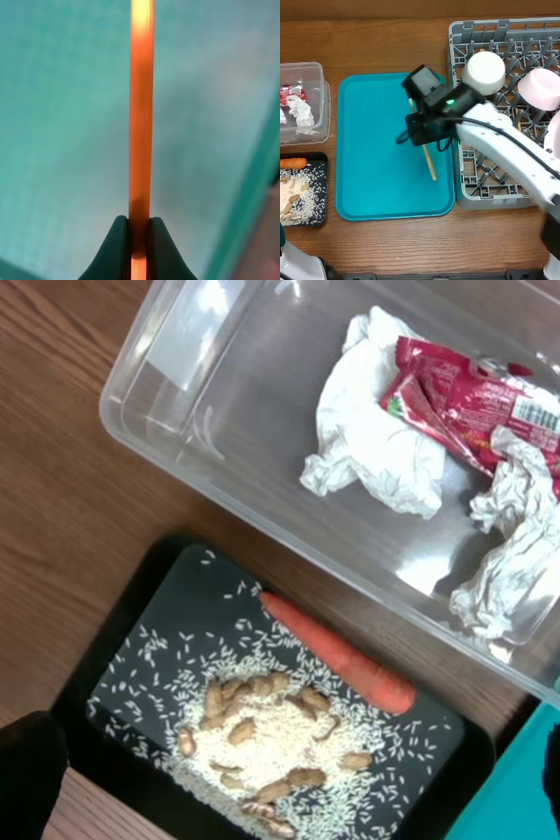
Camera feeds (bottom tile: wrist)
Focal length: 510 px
### Compute the up-down displacement of the red wrapper seen at 476,406 from the gripper's pointing axis in the gripper's frame. In centimetres, please.
2.1cm up

### By how much should the gripper move forward to bring its tips level with the black tray seen at 133,700 (centimetres)?
about 22.5cm

### The carrot seen at 337,654 is on the left or the right of the end effector?
right

### How far left/right must the TCP travel to sit in line with the red wrapper seen at 476,406 (centimetres)?
10.5cm right

